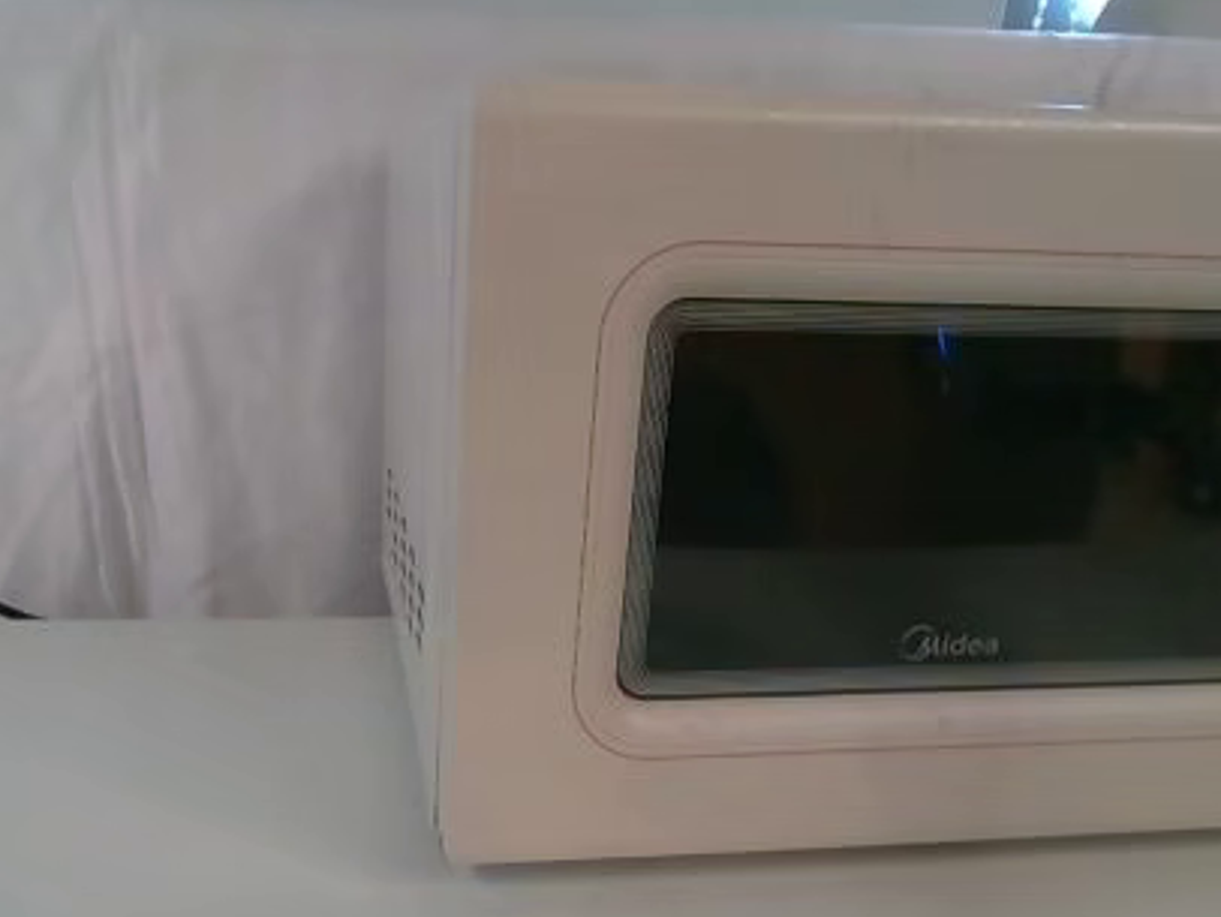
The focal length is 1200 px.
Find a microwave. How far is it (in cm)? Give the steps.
Pixel: (882, 476)
Endpoints: (900, 109), (900, 843)
Apparent size = 843 − 109 = 734 px
Actual size ≈ 23.5 cm
Distance = focal length × actual size ÷ apparent size = 1200 × 23.5 ÷ 734 = 38.4 cm
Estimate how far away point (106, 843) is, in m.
0.422
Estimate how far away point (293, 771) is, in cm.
47.6
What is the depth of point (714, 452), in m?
0.354
